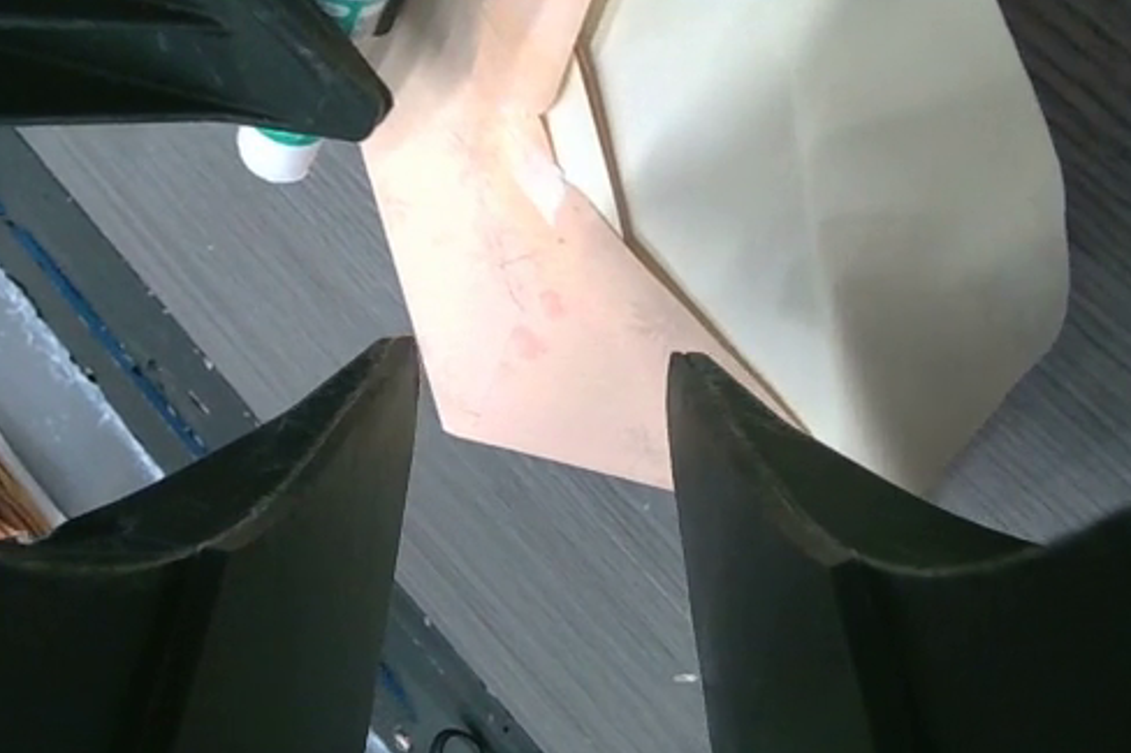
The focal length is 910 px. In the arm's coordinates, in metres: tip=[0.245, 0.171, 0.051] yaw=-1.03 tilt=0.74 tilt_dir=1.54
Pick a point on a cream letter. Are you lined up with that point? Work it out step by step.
Cream letter: pixel (830, 100)
Going straight down, the gripper lands at: (661, 280)
Gap right in the image: about 0.029 m
Gap up in the image: about 0.042 m
Image right, in the arm's axes = (cos(yaw), sin(yaw)) = (cos(-1.03), sin(-1.03)) = (0.515, -0.857)
Image up, in the arm's axes = (-sin(yaw), cos(yaw)) = (0.857, 0.515)
Move = gap right * image right + gap up * image up = 0.029 * (0.515, -0.857) + 0.042 * (0.857, 0.515) = (0.051, -0.003) m
Target = tip + move = (0.245, 0.171) + (0.051, -0.003) = (0.296, 0.168) m
Length of the move = sqrt(0.051^2 + (-0.003)^2) = 0.051 m
Lined up (within 0.02 m)? 0.051 >= 0.02, so no
